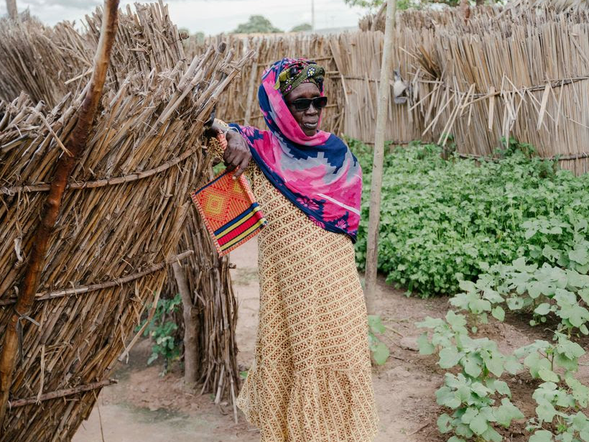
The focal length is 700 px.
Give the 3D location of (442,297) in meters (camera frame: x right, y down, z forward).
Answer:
(1.13, 0.59, 5.39)

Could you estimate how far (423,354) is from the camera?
4.03 m

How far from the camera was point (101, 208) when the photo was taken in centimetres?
243

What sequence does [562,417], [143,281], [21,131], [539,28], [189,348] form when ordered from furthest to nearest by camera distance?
[539,28], [189,348], [562,417], [143,281], [21,131]

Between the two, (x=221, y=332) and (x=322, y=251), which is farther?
(x=221, y=332)

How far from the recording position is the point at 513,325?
15.5 ft

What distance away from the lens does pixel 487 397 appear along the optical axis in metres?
3.36

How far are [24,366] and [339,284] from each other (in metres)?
1.23

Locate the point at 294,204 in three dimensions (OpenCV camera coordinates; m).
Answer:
(0.00, -0.07, 2.81)

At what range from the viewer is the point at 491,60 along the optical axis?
657 centimetres

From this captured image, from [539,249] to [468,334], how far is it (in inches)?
37.6

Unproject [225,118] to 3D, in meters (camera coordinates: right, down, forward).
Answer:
(-0.88, -1.32, 8.99)

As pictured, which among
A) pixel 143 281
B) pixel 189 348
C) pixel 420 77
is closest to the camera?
pixel 143 281

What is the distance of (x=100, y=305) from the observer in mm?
2630

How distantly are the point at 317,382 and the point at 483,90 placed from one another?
462 cm

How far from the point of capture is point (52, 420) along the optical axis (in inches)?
108

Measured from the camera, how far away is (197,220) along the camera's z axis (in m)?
3.77

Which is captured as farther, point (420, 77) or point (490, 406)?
point (420, 77)

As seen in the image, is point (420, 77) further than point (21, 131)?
Yes

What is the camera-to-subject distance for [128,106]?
7.55ft

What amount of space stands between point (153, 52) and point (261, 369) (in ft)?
5.69

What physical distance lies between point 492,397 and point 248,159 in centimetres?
184

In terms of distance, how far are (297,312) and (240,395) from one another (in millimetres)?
578
